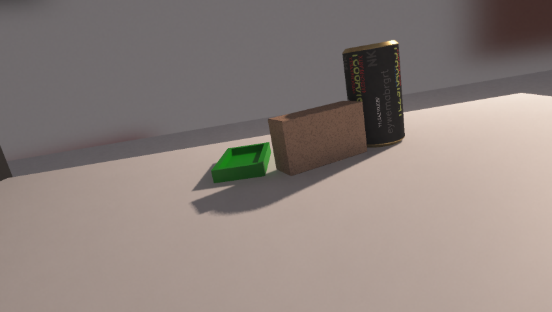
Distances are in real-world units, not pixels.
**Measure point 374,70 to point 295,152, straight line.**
134mm

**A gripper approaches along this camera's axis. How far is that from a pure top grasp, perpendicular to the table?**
75 deg

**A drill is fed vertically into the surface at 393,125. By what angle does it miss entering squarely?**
90 deg

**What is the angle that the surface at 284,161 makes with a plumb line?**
0 deg

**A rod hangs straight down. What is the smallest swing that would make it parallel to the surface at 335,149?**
0 deg

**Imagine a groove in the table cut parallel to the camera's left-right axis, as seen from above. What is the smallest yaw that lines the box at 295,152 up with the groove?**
26 deg

